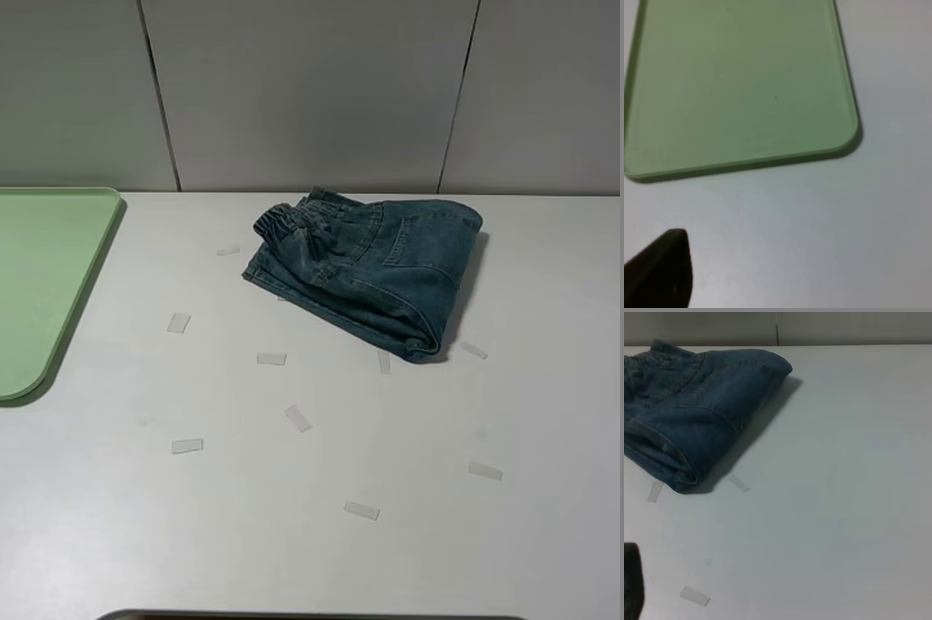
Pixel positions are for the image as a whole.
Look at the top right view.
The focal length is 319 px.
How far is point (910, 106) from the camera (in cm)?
27.5
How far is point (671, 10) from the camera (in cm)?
36.0
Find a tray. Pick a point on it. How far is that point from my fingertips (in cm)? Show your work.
Where the fingertips would meet: at (811, 249), depth ≈ 11.7 cm
Tray: at (731, 84), depth ≈ 30.3 cm
Ahead = object depth - fingertip depth = 30.3 - 11.7 = 18.6 cm
Right of the fingertips ≈ -6.6 cm
Down from the fingertips ≈ -9.2 cm
Straight-line distance = sqrt(ahead^2 + right^2 + down^2) = sqrt(18.6^2 + (-6.6)^2 + (-9.2)^2) = 21.8 cm
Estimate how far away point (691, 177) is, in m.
0.270
